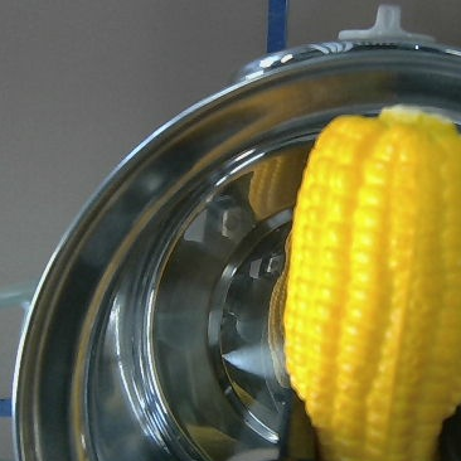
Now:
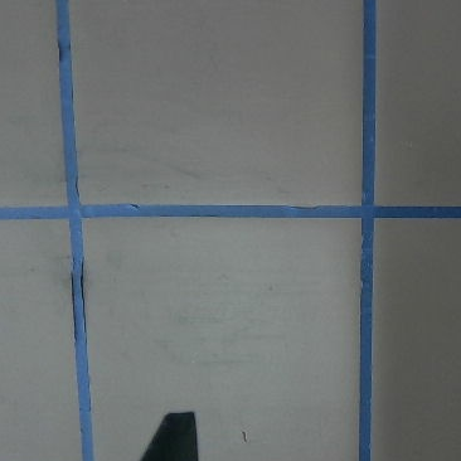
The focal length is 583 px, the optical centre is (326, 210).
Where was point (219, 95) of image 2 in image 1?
out of view
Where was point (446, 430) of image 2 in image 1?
out of view
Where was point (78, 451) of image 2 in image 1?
out of view
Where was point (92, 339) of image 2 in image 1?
out of view
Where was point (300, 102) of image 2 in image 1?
out of view
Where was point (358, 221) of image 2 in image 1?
out of view
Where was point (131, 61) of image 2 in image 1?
out of view
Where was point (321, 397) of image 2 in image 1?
out of view
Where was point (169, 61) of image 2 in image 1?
out of view
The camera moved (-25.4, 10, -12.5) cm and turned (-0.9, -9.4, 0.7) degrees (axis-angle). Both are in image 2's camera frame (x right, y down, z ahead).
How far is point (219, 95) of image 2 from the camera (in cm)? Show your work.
Match in image 1: out of view, so can't triangulate
Depth by eye ≈ 45.9 cm
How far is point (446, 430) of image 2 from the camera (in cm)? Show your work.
Match in image 1: out of view, so can't triangulate
Depth by eye ≈ 48.8 cm
